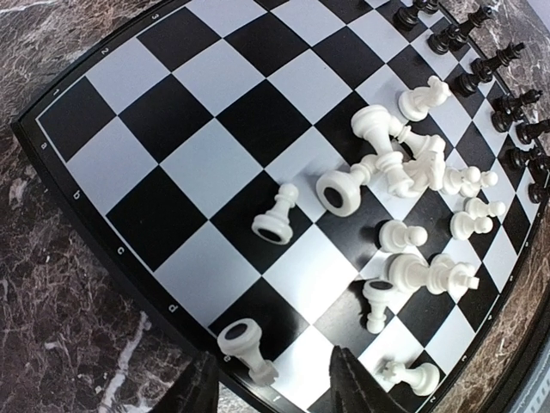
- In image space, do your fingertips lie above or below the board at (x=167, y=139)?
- Below
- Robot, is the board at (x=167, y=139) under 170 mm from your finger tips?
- Yep
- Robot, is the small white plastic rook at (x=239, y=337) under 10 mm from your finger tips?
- Nope
